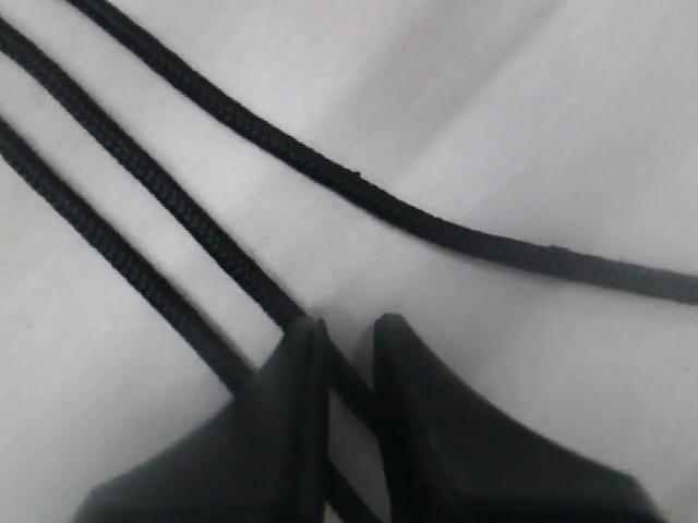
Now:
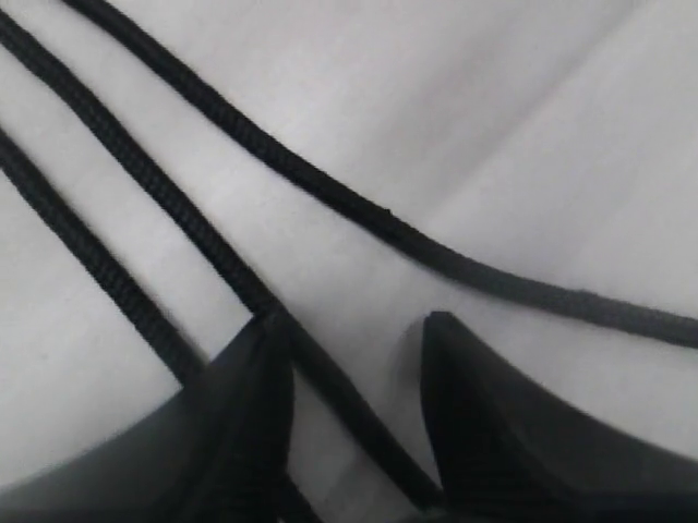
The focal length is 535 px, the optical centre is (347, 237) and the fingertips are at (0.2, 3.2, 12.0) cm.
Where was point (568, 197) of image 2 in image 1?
[541, 150]
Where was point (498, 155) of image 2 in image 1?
[469, 109]
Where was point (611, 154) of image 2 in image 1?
[585, 103]
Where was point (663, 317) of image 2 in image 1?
[635, 270]
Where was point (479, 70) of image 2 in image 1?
[448, 23]
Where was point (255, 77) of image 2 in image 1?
[221, 43]
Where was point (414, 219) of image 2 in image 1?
[385, 180]
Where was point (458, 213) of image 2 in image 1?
[430, 172]
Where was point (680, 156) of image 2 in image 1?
[658, 102]
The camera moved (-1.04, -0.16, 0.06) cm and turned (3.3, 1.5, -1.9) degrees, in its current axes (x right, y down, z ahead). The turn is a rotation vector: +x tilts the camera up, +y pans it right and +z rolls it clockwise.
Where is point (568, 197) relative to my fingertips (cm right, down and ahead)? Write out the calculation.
Same point in image 1: (541, 150)
Lens distortion: small
With the camera's turn undone = (541, 150) rotated by (-3.3, -1.5, 1.9) degrees = (526, 188)
Disparity in x = 526 − 568 = -42 px
Pixels from centre = 526 − 347 = 179 px
Depth = (focal length × move right − pixels from centre × move ahead) / disparity = (535 × (-1.04) − 179 × 0.06) / (-42) = (-556.4 − 10.74) / (-42) = -567.14 / (-42) = 13.5 cm
Right of the camera = (x − centre x) × depth / focal length = (568 − 347) × 13.5 / 535 = 5.6 cm
Down from the camera = (y − centre y) × depth / focal length = (197 − 237) × 13.5 / 535 = -1.0 cm
Offset = (right, down, depth) − fingertips = (5.6, -1.0, 13.5) − (0.2, 3.2, 12.0) = (5.4, -4.2, 1.5) cm
If I closed now, would that point be between the fingertips? no
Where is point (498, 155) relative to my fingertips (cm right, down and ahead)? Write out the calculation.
Same point in image 1: (469, 109)
Lens distortion: small
With the camera's turn undone = (469, 109) rotated by (-3.3, -1.5, 1.9) degrees = (457, 146)
Disparity in x = 457 − 498 = -41 px
Pixels from centre = 457 − 347 = 110 px
Depth = (focal length × move right − pixels from centre × move ahead) / disparity = (535 × (-1.04) − 110 × 0.06) / (-41) = (-556.4 − 6.6) / (-41) = -563 / (-41) = 13.7 cm
Right of the camera = (x − centre x) × depth / focal length = (498 − 347) × 13.7 / 535 = 3.9 cm
Down from the camera = (y − centre y) × depth / focal length = (155 − 237) × 13.7 / 535 = -2.1 cm
Offset = (right, down, depth) − fingertips = (3.9, -2.1, 13.7) − (0.2, 3.2, 12.0) = (3.7, -5.3, 1.7) cm
If I closed now, would that point be between the fingertips? no
